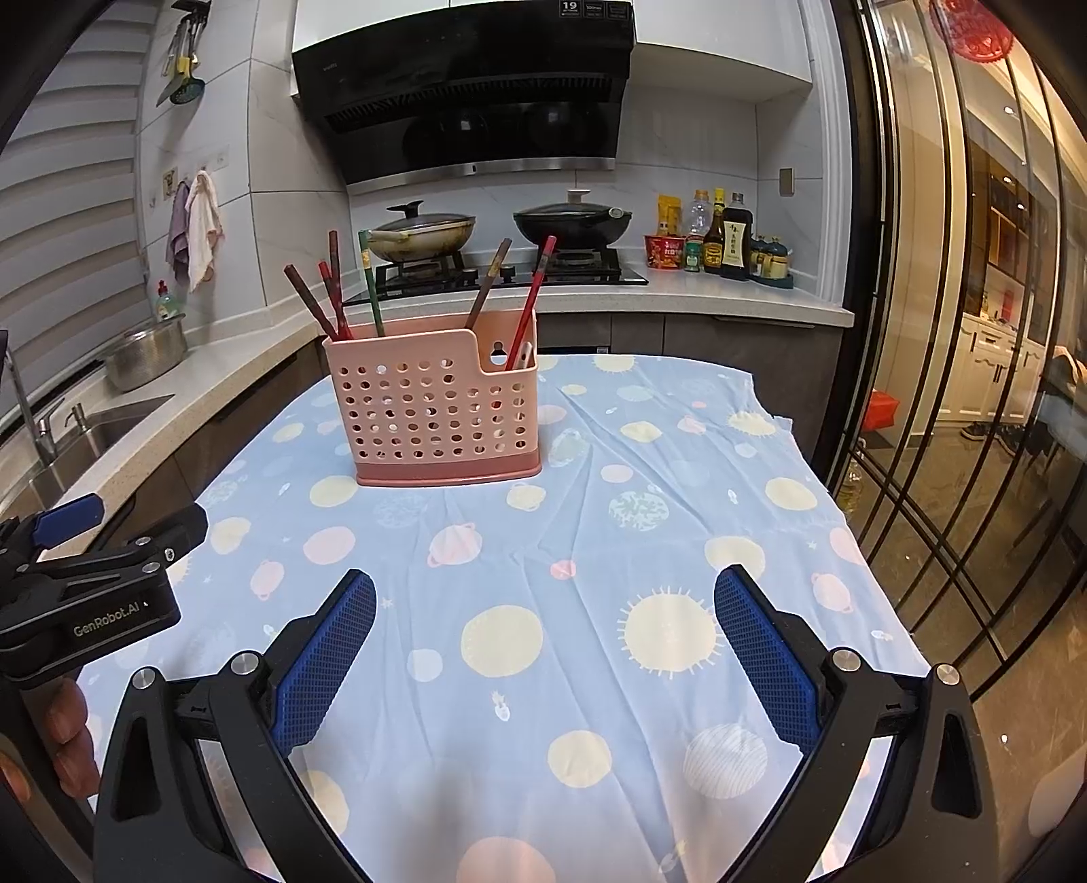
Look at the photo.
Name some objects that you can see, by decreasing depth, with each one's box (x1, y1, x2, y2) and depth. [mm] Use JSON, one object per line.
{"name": "dark sauce bottle", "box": [702, 188, 725, 274], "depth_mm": 1099}
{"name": "black gas stove", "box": [346, 248, 647, 305], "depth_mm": 1021}
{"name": "dark sauce bottle", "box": [719, 192, 753, 280], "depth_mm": 982}
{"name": "stainless steel pot", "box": [368, 200, 476, 263], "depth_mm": 931}
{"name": "black wok with lid", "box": [514, 189, 632, 250], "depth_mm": 927}
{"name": "pink plastic basket", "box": [324, 310, 541, 486], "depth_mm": 347}

